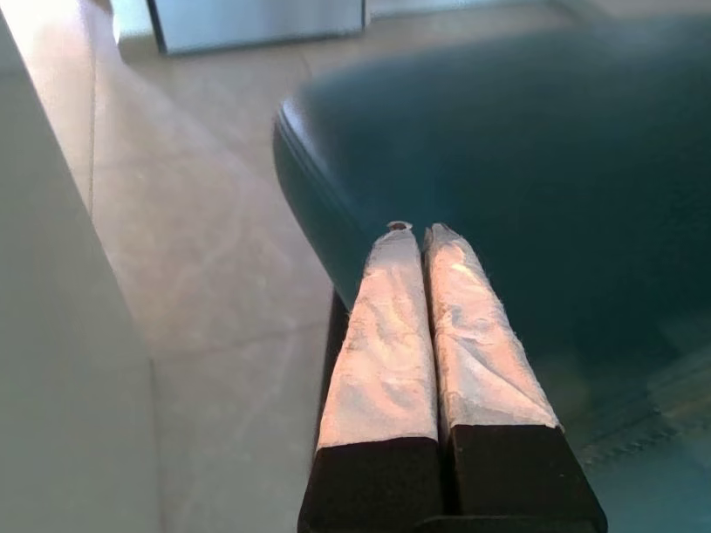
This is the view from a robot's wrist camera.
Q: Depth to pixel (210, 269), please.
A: Around 1106 mm
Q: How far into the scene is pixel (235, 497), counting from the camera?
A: Around 791 mm
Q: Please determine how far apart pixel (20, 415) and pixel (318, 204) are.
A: Around 250 mm
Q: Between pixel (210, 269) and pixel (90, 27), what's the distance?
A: Around 1206 mm
